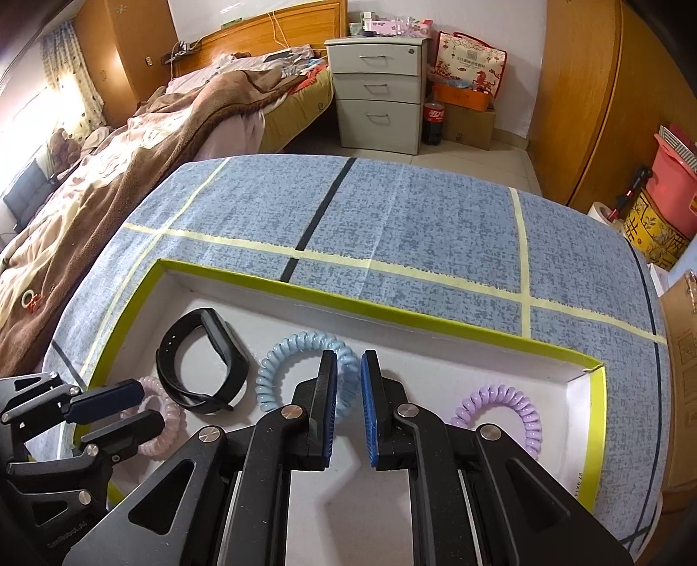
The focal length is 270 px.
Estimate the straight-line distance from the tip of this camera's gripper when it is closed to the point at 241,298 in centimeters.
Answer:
7.4

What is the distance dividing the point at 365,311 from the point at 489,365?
2.79 inches

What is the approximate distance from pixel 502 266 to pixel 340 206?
5.01 inches

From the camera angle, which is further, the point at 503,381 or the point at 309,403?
the point at 503,381

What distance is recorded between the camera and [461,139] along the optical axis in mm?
1159

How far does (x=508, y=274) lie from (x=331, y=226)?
129 mm

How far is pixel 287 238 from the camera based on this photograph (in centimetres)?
18.9

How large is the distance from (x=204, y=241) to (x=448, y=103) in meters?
1.35

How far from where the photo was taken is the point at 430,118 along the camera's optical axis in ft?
3.44

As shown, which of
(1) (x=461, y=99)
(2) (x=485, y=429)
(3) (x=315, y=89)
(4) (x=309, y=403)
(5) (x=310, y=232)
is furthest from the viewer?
(1) (x=461, y=99)

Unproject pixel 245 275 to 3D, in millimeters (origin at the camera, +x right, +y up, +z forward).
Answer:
(-53, 9, 134)

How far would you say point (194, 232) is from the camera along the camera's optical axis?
20.7 cm

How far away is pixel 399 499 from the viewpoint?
9.5 cm

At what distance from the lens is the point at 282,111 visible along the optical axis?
76.8cm

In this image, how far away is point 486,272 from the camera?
157mm

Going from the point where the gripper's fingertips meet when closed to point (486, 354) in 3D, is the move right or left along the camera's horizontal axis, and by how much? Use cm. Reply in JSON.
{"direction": "right", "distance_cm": 6.6}

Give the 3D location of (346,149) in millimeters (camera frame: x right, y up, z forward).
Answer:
(-4, 707, 1194)

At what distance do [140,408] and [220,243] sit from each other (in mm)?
140

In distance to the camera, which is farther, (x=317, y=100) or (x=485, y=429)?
(x=317, y=100)

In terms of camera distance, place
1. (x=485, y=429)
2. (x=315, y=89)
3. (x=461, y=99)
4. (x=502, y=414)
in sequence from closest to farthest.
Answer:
1. (x=485, y=429)
2. (x=502, y=414)
3. (x=315, y=89)
4. (x=461, y=99)

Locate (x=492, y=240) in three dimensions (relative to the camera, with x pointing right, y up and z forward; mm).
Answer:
(104, 37, 169)

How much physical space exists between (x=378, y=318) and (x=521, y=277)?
0.11 m

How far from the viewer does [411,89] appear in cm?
84.9

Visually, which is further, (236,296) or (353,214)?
(353,214)

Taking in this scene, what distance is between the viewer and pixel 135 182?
1.413 ft

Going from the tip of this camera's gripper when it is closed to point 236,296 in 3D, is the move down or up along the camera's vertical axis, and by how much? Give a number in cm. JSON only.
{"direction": "up", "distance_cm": 3.4}

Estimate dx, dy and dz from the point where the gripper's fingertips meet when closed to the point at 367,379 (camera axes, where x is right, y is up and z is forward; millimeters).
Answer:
(7, 4, -32)
